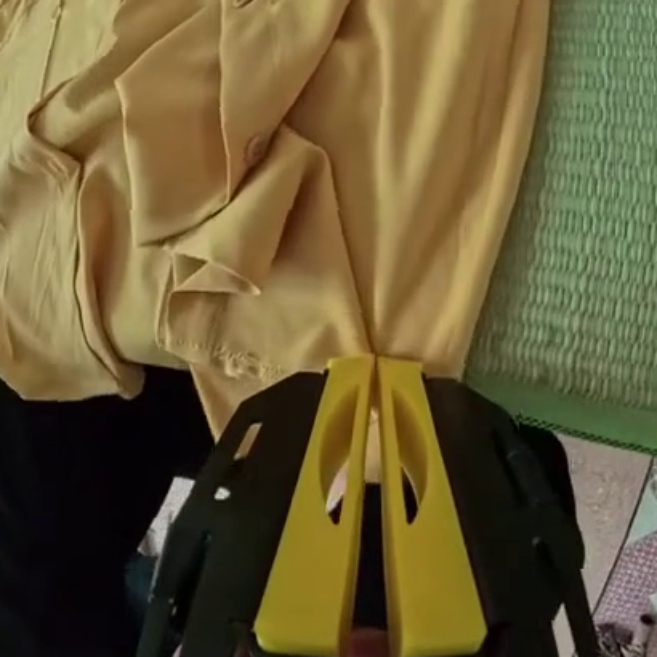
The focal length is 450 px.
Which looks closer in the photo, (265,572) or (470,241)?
(265,572)

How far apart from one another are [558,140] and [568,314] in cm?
5.9

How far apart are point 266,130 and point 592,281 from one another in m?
0.13

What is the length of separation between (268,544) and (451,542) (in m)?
0.03

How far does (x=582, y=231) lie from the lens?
0.12m

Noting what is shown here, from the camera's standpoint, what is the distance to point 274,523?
0.07 meters

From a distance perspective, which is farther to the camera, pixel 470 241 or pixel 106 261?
pixel 106 261

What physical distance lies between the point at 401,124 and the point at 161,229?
0.10 metres

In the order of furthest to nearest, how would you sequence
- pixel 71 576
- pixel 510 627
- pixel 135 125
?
1. pixel 71 576
2. pixel 135 125
3. pixel 510 627

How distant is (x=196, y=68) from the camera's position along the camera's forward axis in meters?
0.18

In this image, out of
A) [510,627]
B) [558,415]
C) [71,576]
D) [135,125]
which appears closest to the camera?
[510,627]

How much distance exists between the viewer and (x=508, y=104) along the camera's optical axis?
13.5cm

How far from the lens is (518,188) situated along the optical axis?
0.439 ft

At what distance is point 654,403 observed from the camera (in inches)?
4.25

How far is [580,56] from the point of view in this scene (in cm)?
12.6

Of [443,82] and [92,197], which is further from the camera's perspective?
[92,197]

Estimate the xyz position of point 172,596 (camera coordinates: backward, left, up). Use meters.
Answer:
(-0.063, 0.027, -0.043)

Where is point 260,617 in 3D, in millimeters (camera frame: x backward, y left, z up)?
(-58, 11, -43)

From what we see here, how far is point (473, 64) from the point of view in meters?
0.13

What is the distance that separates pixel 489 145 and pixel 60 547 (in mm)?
368

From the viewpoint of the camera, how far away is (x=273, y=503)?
0.08m

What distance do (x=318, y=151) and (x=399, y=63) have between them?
4.3 cm

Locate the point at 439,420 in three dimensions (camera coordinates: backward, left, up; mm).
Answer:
(-94, -24, -20)
